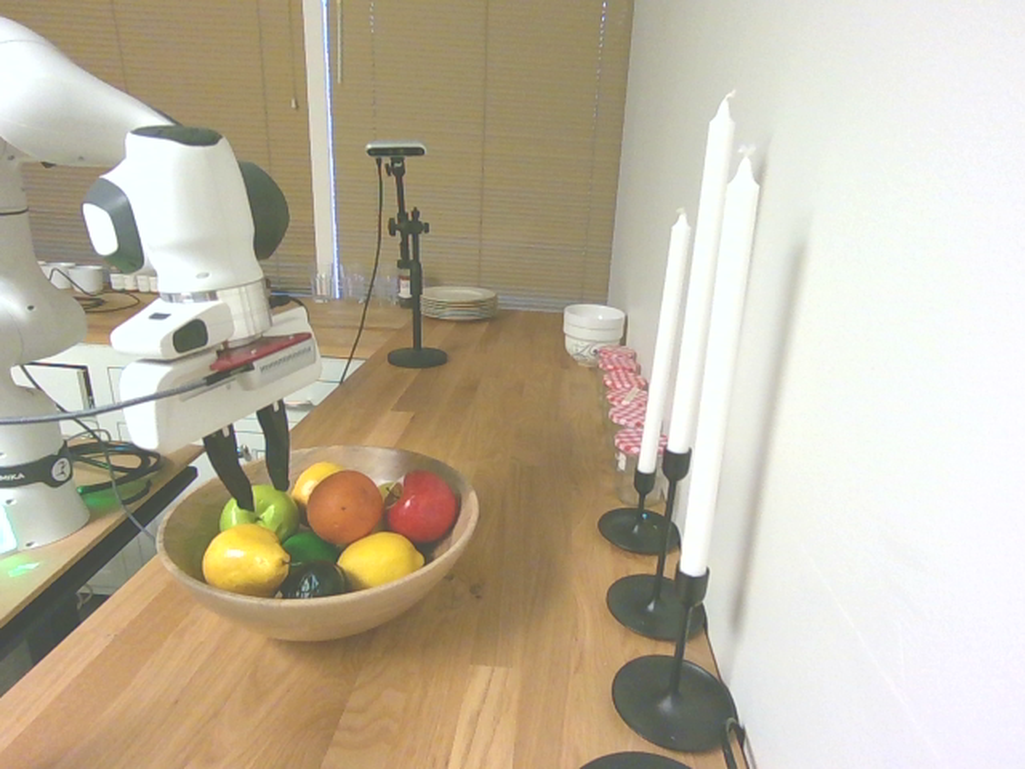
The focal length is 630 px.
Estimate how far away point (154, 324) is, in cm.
50.7
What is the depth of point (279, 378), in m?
0.624
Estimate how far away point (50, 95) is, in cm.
63.3
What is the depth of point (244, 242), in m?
0.543
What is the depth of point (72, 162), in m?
0.686
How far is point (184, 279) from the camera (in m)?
0.520
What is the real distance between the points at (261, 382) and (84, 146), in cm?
33.7
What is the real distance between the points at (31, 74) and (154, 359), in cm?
36.8
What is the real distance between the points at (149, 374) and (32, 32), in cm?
46.7
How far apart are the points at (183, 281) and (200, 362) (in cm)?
6.9
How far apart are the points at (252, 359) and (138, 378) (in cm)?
11.0
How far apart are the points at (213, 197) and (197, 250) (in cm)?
4.5
